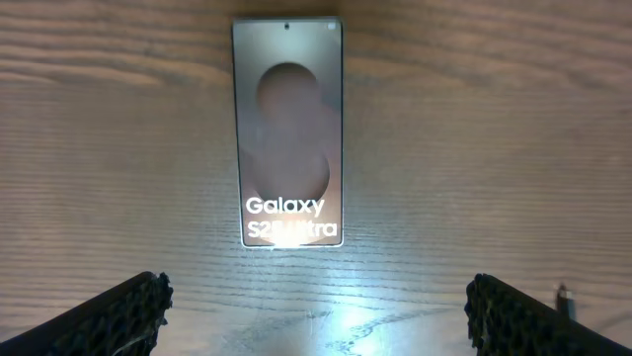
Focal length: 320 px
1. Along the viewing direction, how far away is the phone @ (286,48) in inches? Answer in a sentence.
Seen from the camera, the phone lies at a depth of 8.5 in.
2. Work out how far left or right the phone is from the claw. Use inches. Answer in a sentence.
The horizontal offset in the image from the tool tip to the phone is 0.8 in to the left.
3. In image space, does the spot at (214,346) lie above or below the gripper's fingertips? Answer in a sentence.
The spot at (214,346) appears below the gripper's fingertips in the shot.
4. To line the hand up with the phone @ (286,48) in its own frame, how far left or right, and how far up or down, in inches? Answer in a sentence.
The alignment correction needed for the phone @ (286,48) in the tool frame is 0.8 in to the left and 2.2 in up.
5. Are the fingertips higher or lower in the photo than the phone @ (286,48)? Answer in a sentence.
In the photo, the fingertips appear lower than the phone @ (286,48).
